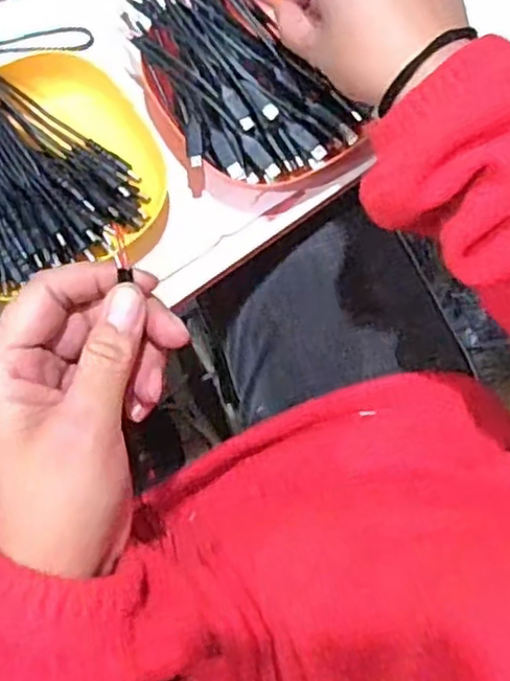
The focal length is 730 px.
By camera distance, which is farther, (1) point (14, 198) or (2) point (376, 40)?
(1) point (14, 198)

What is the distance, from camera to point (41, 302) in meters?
0.276

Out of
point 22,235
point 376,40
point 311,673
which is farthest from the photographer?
point 22,235

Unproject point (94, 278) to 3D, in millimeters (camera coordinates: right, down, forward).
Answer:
(-63, -25, 281)

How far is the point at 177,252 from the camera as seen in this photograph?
0.418 m

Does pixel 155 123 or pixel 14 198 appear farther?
pixel 155 123

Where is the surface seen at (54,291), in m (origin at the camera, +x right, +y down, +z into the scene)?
(-0.078, -0.019, 0.278)

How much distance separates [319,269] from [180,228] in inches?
3.97

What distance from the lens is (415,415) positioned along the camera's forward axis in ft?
1.527

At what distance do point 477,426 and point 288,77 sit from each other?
0.244m

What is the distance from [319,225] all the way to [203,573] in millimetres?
224

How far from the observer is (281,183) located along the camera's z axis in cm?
42.7

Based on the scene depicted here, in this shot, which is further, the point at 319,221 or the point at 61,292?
the point at 319,221

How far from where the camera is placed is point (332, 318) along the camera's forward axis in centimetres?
47.6

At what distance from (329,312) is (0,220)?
0.700ft

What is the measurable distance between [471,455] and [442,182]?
20.2cm

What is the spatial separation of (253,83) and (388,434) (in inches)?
8.90

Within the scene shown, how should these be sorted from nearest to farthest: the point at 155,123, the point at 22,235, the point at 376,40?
the point at 376,40
the point at 22,235
the point at 155,123

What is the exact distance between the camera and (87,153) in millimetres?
417

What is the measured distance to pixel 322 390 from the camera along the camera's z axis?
1.587 feet

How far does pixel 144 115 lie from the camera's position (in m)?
0.432

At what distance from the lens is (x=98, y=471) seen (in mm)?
266

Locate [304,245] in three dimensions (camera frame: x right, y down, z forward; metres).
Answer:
(0.031, -0.062, 0.473)
